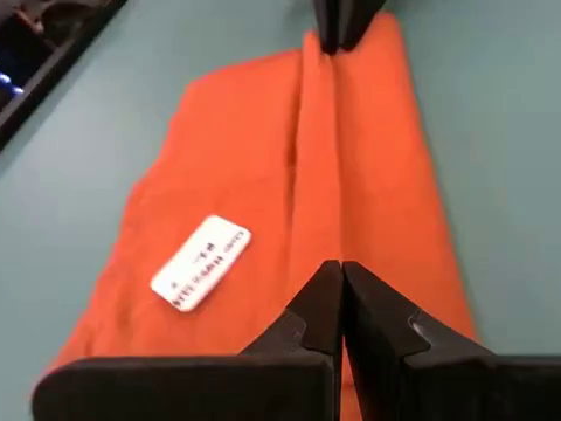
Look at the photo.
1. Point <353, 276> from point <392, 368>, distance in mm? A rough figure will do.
32
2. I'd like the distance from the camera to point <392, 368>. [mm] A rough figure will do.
61
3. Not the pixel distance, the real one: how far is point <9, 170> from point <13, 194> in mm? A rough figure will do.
48
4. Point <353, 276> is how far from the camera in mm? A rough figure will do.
92
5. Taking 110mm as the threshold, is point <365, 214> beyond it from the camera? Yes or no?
Yes.
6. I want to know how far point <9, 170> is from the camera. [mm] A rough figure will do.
388
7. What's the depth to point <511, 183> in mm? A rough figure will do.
184
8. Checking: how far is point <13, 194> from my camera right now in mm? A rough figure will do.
356
